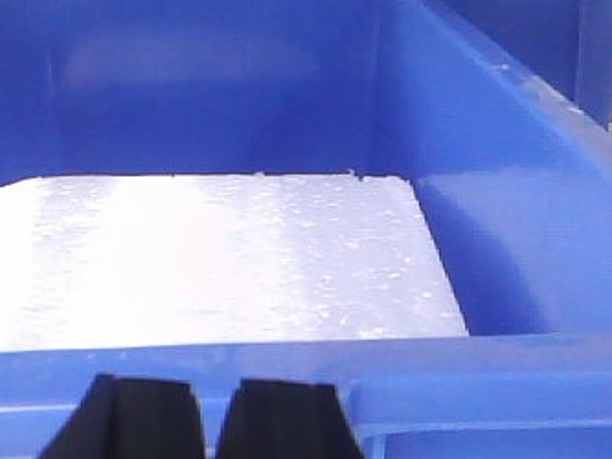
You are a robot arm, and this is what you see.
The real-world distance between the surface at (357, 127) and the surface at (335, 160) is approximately 0.029 m.
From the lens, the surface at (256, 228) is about 0.473 m away.
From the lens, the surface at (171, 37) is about 0.616 m away.
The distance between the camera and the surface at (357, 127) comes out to 0.643 m.
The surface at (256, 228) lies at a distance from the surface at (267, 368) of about 0.279 m.
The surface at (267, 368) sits 0.196 m from the camera.
